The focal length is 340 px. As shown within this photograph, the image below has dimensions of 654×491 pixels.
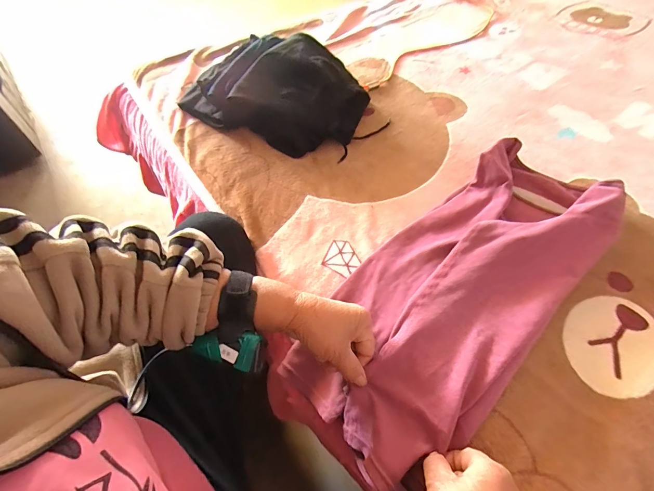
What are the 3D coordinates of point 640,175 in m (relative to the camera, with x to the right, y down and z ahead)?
(0.554, -0.123, 0.599)

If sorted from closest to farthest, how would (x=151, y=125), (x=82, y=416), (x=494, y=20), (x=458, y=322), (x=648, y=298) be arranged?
(x=82, y=416), (x=458, y=322), (x=648, y=298), (x=151, y=125), (x=494, y=20)

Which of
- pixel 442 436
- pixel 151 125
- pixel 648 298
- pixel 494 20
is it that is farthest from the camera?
pixel 494 20

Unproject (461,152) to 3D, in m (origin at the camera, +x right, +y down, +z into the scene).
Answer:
(0.258, -0.178, 0.649)

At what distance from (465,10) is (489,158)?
856mm

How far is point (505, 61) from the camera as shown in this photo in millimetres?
885

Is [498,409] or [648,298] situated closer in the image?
[498,409]

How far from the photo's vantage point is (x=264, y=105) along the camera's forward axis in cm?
64.8

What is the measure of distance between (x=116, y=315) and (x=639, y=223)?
701 millimetres

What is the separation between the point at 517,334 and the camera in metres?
0.377

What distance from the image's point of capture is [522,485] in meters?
0.317

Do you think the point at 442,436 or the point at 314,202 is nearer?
the point at 442,436

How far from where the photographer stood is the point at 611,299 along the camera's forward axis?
43.8cm

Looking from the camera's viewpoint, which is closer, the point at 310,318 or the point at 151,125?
the point at 310,318

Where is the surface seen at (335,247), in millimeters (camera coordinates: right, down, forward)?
(13, 3, 505)

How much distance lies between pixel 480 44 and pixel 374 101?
43.1cm

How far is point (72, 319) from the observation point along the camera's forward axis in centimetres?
27.6

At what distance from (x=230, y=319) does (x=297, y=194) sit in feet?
0.945

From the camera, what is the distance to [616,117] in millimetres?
716

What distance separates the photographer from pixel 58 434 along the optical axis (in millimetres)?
202

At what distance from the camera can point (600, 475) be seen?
315 millimetres

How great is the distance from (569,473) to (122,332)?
431 mm
